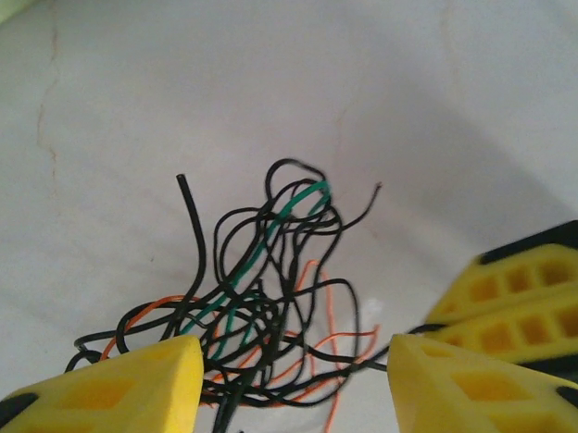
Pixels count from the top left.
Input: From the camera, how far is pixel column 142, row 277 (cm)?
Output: ~19.3 centimeters
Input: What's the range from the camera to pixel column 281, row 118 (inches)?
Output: ~8.8 inches
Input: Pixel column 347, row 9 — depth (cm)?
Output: ~24.4 centimeters
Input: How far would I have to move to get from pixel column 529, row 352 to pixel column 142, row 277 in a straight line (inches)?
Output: ~6.8 inches
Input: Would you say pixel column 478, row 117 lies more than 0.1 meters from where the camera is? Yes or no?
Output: yes
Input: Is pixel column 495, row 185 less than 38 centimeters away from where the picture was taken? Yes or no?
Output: yes
